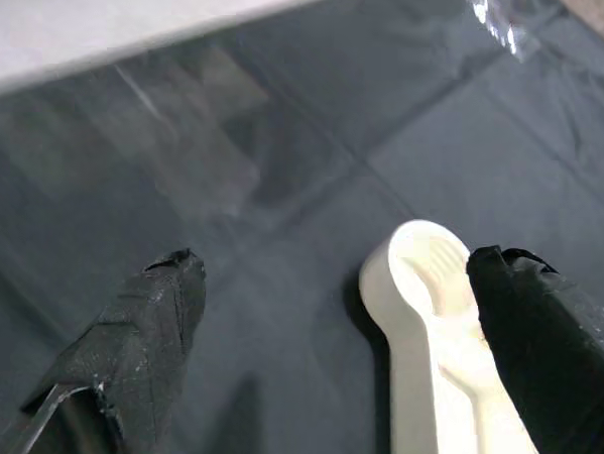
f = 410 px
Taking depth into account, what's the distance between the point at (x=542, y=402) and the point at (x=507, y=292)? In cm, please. Around 2.1 cm, point to point.
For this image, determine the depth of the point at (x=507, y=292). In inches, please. Approximately 3.3 in.
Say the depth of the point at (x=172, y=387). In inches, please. 3.1 in.
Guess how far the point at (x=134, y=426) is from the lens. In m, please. Estimated at 0.065 m.
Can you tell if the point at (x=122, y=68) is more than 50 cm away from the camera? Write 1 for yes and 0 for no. 0
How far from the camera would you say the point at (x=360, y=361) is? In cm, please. I'd say 21.6 cm.
